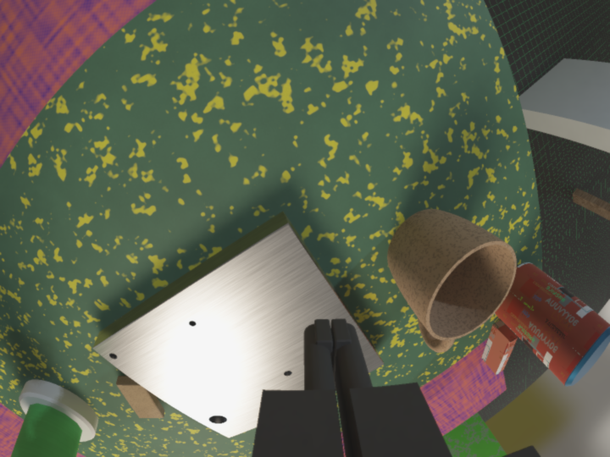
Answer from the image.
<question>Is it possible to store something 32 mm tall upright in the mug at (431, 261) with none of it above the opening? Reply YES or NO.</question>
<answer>YES</answer>
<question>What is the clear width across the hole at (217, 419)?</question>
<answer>17 mm</answer>
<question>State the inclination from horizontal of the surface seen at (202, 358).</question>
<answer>0°</answer>
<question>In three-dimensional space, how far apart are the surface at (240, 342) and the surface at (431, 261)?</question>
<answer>129 mm</answer>
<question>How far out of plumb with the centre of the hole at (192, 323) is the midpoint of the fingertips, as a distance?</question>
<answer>76 mm</answer>
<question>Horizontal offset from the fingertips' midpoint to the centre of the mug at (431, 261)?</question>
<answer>98 mm</answer>
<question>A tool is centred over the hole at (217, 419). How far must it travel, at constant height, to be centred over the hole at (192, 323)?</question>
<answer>118 mm</answer>
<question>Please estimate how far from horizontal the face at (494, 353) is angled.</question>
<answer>90°</answer>
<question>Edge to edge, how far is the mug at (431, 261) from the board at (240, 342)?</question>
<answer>37 mm</answer>
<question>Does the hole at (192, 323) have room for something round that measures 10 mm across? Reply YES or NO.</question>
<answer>NO</answer>
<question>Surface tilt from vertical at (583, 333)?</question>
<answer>0°</answer>
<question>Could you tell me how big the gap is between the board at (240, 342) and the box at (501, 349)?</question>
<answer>151 mm</answer>
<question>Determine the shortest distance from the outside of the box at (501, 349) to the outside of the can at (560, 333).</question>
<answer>13 mm</answer>
